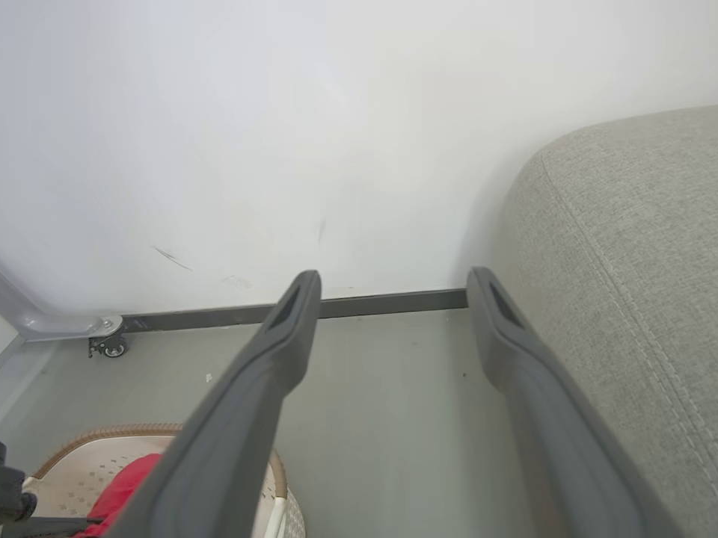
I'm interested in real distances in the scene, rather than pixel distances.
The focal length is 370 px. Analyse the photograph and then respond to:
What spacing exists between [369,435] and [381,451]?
28 millimetres

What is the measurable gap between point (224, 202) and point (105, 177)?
0.158 metres

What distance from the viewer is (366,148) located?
0.435 metres

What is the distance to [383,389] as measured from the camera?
0.543m

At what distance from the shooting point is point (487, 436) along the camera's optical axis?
0.466 meters

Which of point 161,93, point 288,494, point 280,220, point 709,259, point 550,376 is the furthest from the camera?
point 280,220

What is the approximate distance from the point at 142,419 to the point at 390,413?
1.266 ft

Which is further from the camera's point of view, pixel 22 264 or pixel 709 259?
pixel 22 264

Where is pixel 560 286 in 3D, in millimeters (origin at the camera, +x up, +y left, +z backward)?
(-12, -136, -244)

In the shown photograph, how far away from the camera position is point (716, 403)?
5.56 inches

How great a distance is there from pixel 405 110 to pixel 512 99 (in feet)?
0.366

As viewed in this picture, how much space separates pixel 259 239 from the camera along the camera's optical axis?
54.9 centimetres

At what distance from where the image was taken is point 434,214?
49.1 centimetres

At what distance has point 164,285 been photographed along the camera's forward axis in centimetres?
63.6

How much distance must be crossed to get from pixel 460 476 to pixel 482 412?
0.087m

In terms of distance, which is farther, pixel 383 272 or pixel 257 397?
pixel 383 272

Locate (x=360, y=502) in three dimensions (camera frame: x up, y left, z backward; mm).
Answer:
(-278, -2, -440)

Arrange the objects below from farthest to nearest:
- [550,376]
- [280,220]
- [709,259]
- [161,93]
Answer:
[280,220], [161,93], [709,259], [550,376]

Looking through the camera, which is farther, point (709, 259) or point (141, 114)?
point (141, 114)

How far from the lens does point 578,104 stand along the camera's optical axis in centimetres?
37.3

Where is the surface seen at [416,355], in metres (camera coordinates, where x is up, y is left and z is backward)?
(-0.134, -0.089, -0.575)

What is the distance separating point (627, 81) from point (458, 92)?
0.166 metres

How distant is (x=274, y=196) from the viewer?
1.623ft
